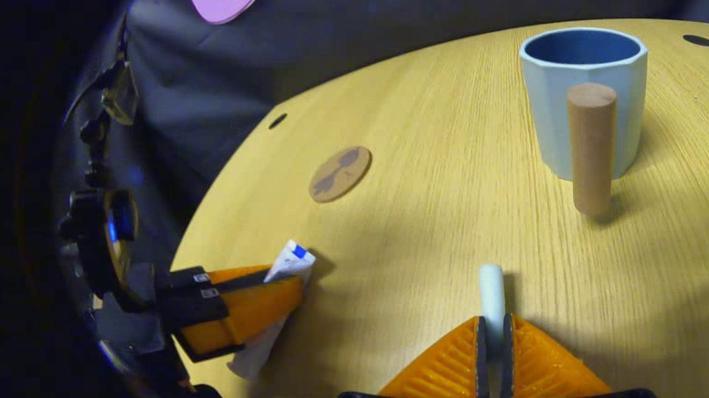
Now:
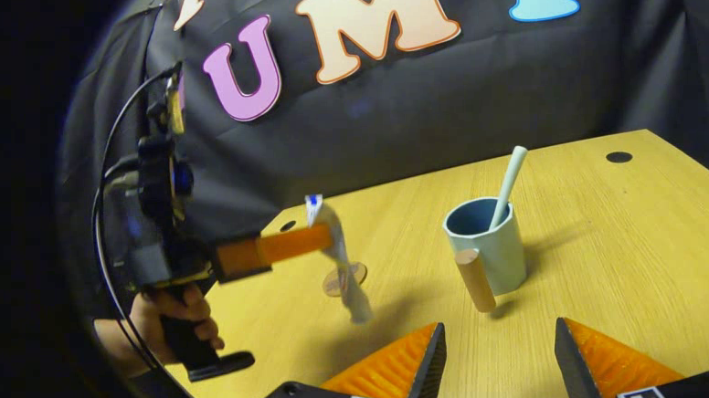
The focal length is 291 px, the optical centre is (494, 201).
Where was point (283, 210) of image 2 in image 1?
[275, 106]
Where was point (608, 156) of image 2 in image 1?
[686, 37]
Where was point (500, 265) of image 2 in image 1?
[621, 125]
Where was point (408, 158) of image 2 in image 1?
[428, 27]
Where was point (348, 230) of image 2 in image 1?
[344, 112]
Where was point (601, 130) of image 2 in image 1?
[666, 15]
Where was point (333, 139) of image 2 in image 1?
[333, 15]
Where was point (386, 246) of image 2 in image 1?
[401, 124]
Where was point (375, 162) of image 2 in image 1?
[386, 35]
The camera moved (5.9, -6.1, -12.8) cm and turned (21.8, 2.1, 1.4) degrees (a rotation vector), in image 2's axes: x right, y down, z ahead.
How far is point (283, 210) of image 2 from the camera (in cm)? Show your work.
Same point in image 1: (275, 106)
Lens distortion: too large to triangulate
Depth ≈ 74.1 cm
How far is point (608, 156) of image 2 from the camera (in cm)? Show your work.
Same point in image 1: (686, 37)
Lens distortion: too large to triangulate
Depth ≈ 57.9 cm
